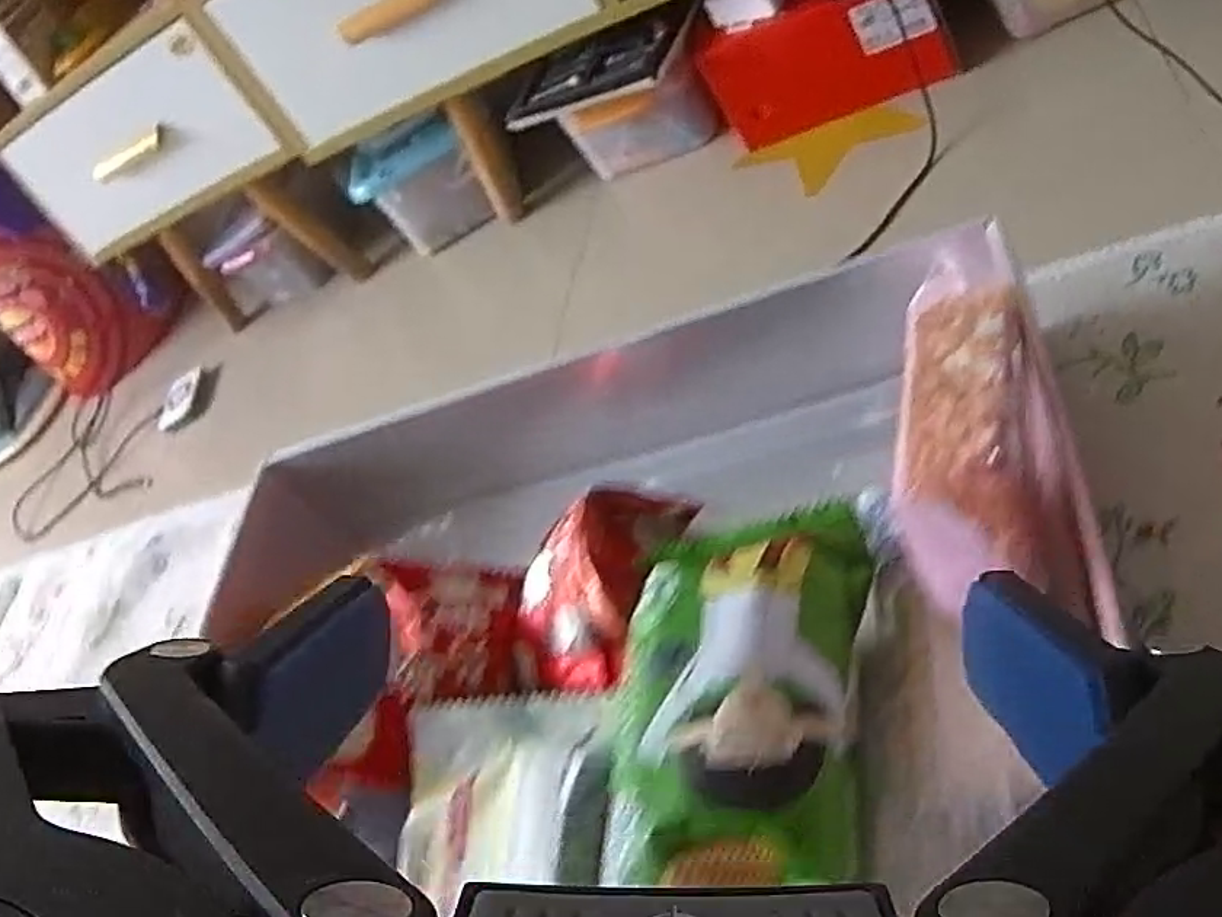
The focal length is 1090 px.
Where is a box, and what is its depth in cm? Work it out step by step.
Location: (825, 57)
Opposite edges: (712, 97), (939, 12)
Apparent size = sqrt((939 - 712)^2 + (97 - 12)^2) = 242 px
True size: about 22.4 cm
Depth = focal length * true size / apparent size = 1090 * 22.4 / 242 = 100.9 cm
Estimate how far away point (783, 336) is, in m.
0.30
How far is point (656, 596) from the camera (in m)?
0.23
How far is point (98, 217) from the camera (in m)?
1.18
